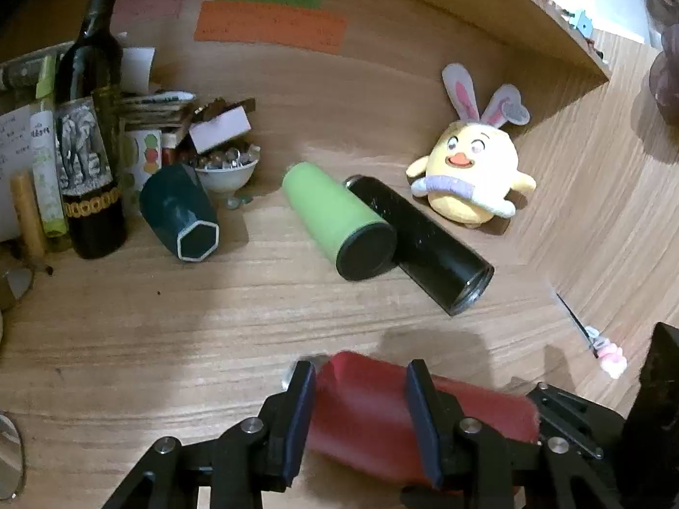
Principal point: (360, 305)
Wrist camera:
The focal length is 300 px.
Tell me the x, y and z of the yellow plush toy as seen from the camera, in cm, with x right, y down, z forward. [16.4, -18.7, 39.8]
